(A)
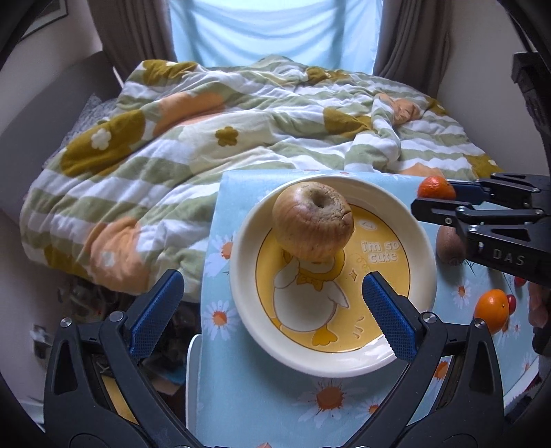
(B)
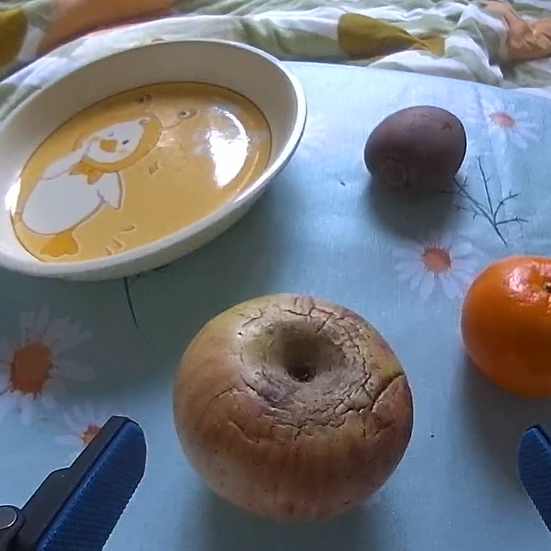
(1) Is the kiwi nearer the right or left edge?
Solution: right
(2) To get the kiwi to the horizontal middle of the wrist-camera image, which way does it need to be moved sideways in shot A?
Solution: left
